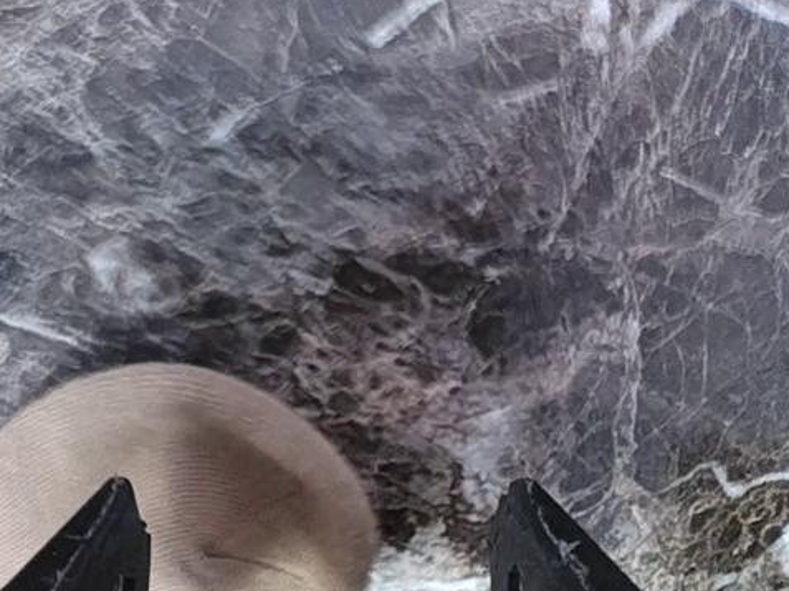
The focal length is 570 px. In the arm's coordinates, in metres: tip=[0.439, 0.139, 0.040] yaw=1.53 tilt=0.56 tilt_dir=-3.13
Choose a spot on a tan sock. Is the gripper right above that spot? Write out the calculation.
Tan sock: at (255, 512)
Spot straight below the gripper: (327, 431)
Error right in the image ≈ -0.014 m
Error up in the image ≈ -0.017 m
Image right, in the arm's axes = (cos(yaw), sin(yaw)) = (cos(1.53), sin(1.53)) = (0.041, 0.999)
Image up, in the arm's axes = (-sin(yaw), cos(yaw)) = (-0.999, 0.041)
Move = error right × image right + error up × image up = -0.014 × (0.041, 0.999) + (-0.017) × (-0.999, 0.041) = (0.016, -0.015) m
New position = tip + move = (0.439, 0.139) + (0.016, -0.015) = (0.455, 0.124) m
Distance to move = √(0.016² + (-0.015)²) = 0.022 m
Lined up (within 0.02 m)? 0.022 ≥ 0.02, so no
